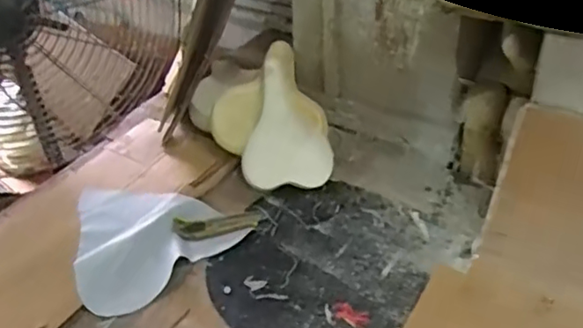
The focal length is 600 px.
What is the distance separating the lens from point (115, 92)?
54.63 inches

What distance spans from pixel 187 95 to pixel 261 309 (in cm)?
45.8

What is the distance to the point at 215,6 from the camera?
3.545 ft

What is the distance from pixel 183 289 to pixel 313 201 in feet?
0.887

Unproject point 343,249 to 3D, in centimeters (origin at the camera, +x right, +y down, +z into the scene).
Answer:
(8.4, 13.7, 95.5)

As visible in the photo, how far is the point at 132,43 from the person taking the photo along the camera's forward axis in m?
1.358

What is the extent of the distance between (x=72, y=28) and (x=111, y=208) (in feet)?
1.387

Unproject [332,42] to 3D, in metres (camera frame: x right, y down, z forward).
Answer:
(0.079, -0.233, 1.148)

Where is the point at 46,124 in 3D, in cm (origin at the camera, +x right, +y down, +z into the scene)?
(-53.8, -8.6, 130.9)

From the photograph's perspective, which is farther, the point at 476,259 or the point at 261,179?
the point at 261,179

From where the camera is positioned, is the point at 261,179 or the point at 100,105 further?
the point at 100,105

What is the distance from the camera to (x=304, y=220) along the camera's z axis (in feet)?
3.297

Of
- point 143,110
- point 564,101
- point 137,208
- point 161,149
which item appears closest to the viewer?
point 564,101

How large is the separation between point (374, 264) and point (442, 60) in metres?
0.376

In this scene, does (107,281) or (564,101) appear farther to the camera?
(107,281)

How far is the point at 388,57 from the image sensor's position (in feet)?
3.577

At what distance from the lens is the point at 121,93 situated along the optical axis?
4.588ft

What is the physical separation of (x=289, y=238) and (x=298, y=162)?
14.7cm

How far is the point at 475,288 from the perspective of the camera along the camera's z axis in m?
0.867

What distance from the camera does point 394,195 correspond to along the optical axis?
1.047 meters

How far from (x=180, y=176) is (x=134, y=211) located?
18.4 cm

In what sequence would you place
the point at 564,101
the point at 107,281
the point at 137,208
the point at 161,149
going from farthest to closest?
the point at 161,149 > the point at 137,208 > the point at 107,281 > the point at 564,101

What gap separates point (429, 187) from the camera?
1.056m
